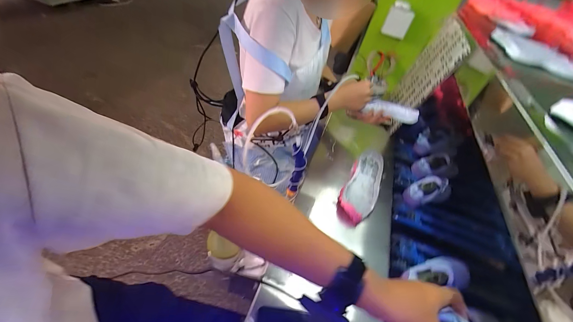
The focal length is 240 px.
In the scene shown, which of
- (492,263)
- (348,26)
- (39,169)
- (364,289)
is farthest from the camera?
(348,26)

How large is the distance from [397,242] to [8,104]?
2.305 ft

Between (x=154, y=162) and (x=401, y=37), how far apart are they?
108.4cm

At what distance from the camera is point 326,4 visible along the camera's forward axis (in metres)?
0.819

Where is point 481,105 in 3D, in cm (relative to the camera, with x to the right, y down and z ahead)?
(87.2, -24.7, 108.5)

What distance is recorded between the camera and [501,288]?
22.36 inches

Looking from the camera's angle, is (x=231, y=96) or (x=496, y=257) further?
(x=231, y=96)

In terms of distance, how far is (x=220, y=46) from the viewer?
2.312ft

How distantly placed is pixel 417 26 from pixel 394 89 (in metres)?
0.244

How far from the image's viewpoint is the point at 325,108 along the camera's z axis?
629 mm

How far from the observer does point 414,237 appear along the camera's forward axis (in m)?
0.648

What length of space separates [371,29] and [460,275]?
930 millimetres

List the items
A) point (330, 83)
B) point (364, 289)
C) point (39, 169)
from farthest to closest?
point (330, 83) > point (364, 289) > point (39, 169)

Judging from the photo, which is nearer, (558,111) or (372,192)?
(558,111)

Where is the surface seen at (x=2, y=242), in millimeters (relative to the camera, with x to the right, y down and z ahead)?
(-177, 51, 152)

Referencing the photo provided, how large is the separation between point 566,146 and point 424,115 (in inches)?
26.48

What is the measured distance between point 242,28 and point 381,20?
2.202ft

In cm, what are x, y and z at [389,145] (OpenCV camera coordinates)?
(38.3, -5.7, 89.8)

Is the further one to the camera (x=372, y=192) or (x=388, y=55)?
(x=388, y=55)

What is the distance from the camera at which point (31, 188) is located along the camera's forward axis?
0.478 ft

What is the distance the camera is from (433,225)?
2.255 feet

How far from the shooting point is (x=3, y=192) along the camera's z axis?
0.137 meters

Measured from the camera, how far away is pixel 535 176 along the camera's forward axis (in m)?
0.601
